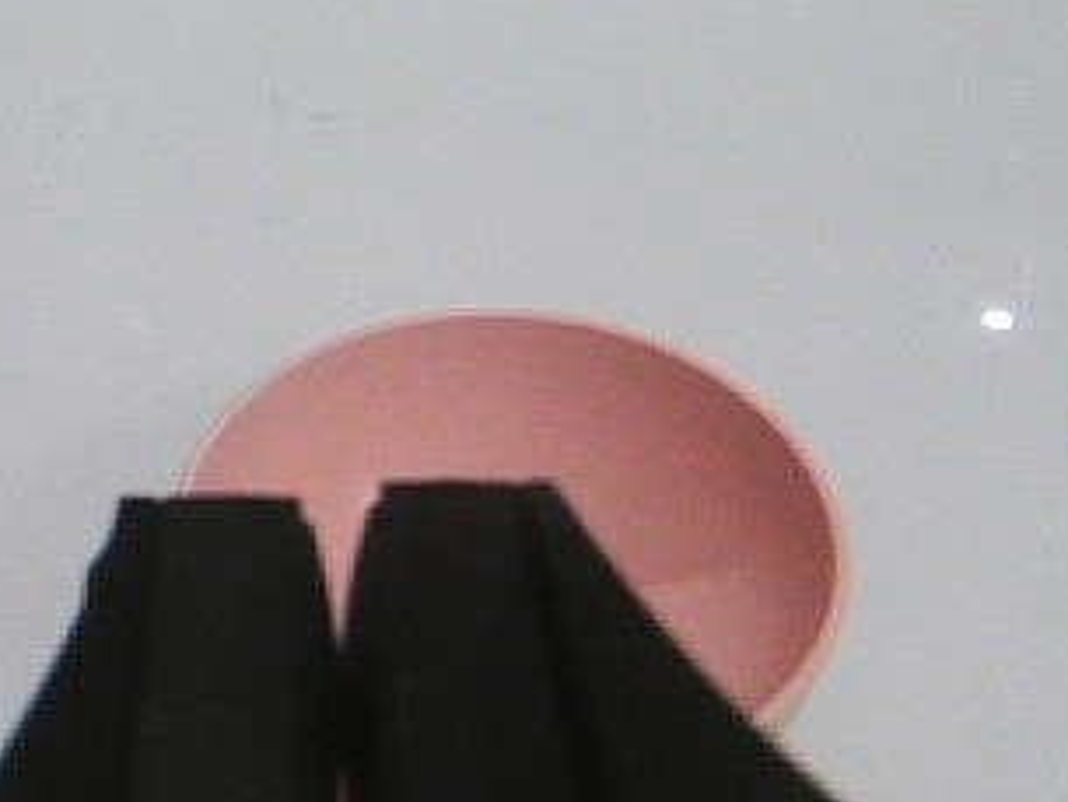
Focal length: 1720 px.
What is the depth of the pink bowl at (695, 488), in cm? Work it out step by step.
Actual size ≈ 13.0 cm
Opposite edges: (245, 399), (844, 571)
Size in pixels = √((844 − 245)² + (571 − 399)²) = 623 px
Distance = focal length × actual size ÷ size in pixels = 1720 × 13.0 ÷ 623 = 35.9 cm
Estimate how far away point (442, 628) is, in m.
0.099
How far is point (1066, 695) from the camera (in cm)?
37.8
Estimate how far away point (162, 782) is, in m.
0.086
